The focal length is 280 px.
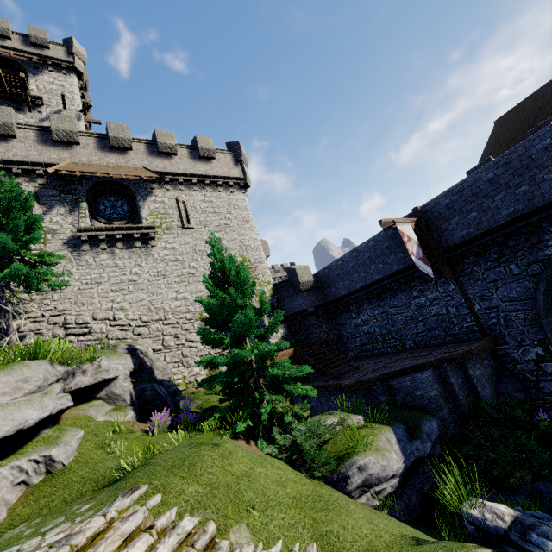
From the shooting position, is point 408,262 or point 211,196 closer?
point 408,262

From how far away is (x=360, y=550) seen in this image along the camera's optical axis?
4449 mm

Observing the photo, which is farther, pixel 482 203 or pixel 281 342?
pixel 482 203

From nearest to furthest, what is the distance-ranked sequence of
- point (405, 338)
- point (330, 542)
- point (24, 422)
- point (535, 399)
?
point (330, 542), point (24, 422), point (535, 399), point (405, 338)

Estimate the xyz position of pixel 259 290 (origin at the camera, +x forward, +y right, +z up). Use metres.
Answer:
(20.33, -1.24, -1.05)

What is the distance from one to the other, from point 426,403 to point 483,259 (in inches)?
274

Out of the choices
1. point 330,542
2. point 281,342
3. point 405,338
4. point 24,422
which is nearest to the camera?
point 330,542

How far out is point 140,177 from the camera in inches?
707

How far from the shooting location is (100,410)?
8703 millimetres

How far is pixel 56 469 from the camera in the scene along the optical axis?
586cm

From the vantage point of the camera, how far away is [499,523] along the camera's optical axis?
4289 millimetres

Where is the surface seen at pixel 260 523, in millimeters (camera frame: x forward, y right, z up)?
(4504, -260, -4046)

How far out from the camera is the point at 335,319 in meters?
21.3

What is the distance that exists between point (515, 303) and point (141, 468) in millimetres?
14741

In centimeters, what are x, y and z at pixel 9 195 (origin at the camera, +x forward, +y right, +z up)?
(1213, -1170, 355)

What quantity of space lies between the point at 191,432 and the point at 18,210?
1175 cm

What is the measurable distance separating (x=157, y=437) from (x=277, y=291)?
46.4 ft

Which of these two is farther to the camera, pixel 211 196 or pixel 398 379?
pixel 211 196

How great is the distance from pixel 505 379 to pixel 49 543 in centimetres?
1550

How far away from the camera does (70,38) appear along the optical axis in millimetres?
25906

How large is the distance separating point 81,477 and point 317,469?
16.6 feet

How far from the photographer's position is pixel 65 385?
25.5ft

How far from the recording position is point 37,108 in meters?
22.9
